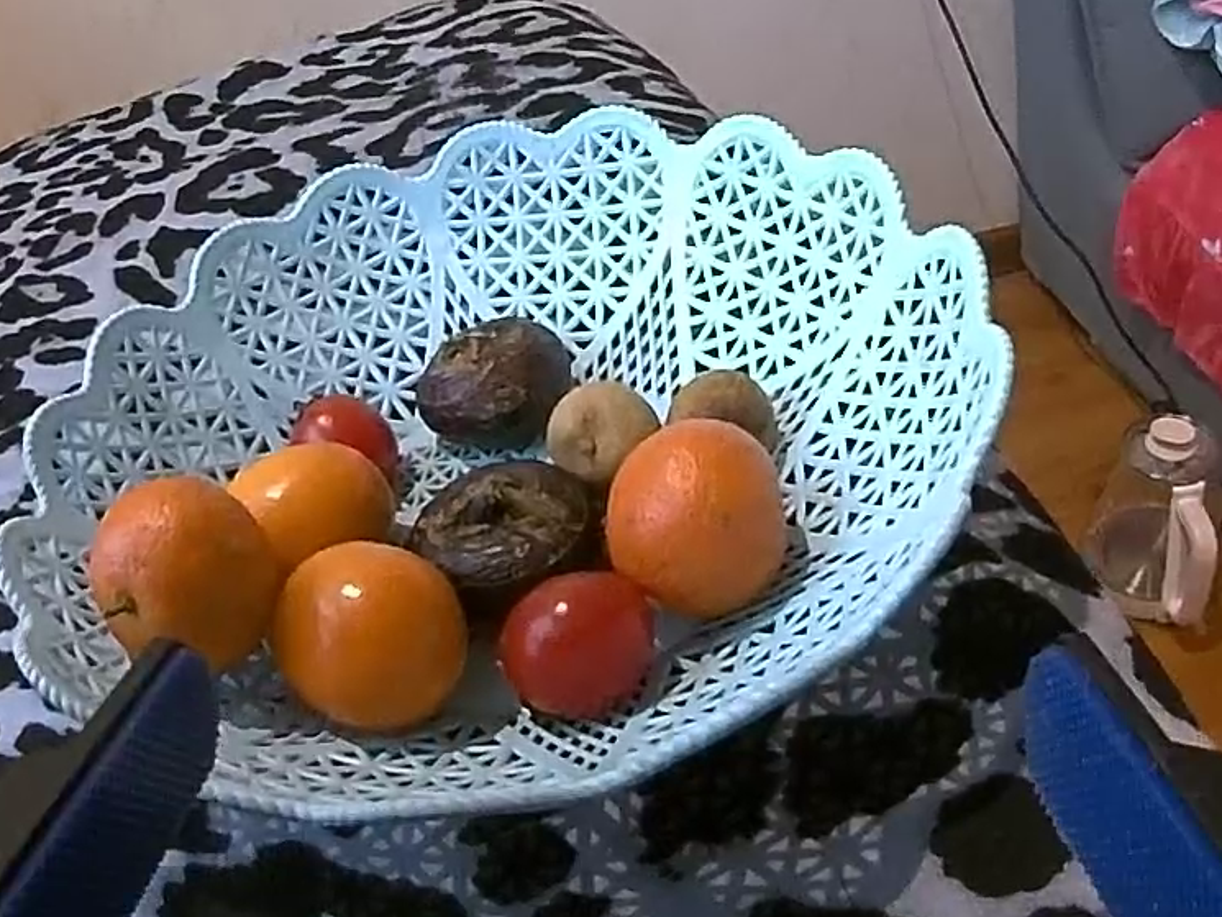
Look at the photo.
Would pushing the larger orange located at (689,509) toward the white handle send it rightward in this image? Yes.
If a person has spotted the white handle, is looking rightward in the picture the right advice for finding the larger orange located at (689,509)? No.
Towing the larger orange located at (689,509) and the white handle away from the lens together, is the larger orange located at (689,509) the trailing one? Yes.
